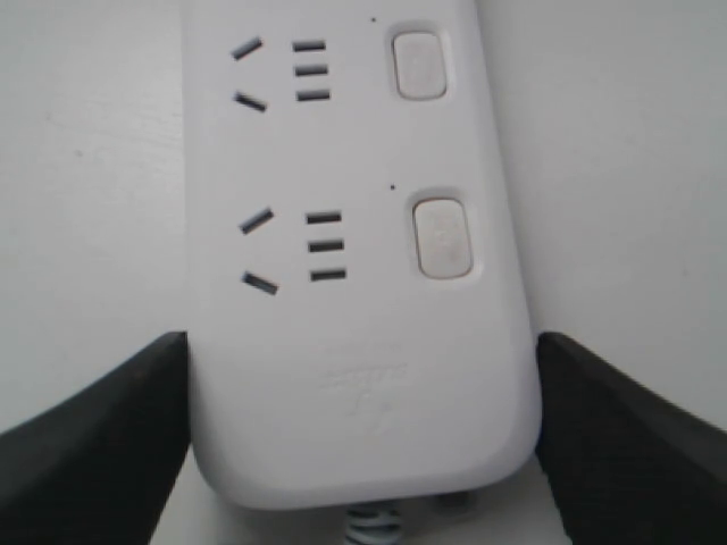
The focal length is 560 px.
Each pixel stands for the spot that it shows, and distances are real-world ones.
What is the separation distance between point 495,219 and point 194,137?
65 mm

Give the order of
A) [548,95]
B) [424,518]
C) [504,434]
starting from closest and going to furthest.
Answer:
1. [504,434]
2. [424,518]
3. [548,95]

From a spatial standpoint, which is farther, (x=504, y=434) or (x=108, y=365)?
(x=108, y=365)

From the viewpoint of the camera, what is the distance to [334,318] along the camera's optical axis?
4.24 inches

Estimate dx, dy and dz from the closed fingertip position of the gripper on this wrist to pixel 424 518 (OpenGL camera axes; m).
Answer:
(0.013, -0.031, -0.011)

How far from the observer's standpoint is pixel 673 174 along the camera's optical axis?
15.3 centimetres

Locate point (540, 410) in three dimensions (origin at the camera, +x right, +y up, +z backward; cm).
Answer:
(3.5, -3.2, -10.9)

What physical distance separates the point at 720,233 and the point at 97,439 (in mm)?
152

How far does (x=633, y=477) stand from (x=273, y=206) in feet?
0.254

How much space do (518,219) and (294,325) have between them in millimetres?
73

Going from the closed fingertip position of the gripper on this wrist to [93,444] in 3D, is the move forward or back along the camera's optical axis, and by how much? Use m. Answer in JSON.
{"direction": "back", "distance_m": 0.041}

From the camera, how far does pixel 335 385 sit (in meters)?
0.105

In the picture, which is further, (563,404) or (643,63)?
(643,63)

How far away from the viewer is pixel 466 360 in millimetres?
106

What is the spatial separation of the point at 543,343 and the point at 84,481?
0.280 feet

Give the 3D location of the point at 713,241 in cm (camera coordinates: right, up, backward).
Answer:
(9.3, 0.2, -14.9)

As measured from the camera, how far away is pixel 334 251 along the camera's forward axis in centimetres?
11.1

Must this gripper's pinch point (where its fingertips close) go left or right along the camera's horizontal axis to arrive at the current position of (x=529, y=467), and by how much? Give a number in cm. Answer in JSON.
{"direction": "right", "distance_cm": 3.8}

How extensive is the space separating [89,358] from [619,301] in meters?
0.135

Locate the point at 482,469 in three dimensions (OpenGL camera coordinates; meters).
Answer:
(0.022, -0.040, -0.103)

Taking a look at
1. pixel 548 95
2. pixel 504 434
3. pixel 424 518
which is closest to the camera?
pixel 504 434

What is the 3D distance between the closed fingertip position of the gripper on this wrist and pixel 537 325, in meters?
0.051

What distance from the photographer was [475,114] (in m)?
0.119

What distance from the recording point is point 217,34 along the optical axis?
4.78 inches

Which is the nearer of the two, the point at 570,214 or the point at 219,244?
the point at 219,244

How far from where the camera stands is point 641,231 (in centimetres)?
14.9

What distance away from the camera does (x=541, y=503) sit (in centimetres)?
13.3
